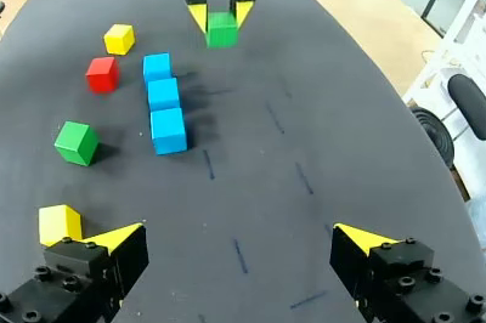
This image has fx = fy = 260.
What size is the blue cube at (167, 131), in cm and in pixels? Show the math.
True size ≈ 3.8 cm
Endpoints: (164, 111), (171, 151)
Apparent size = √((171 - 164)² + (151 - 111)²) = 41 px
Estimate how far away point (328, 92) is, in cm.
31.5
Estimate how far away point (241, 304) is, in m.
0.172
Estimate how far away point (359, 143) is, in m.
0.275
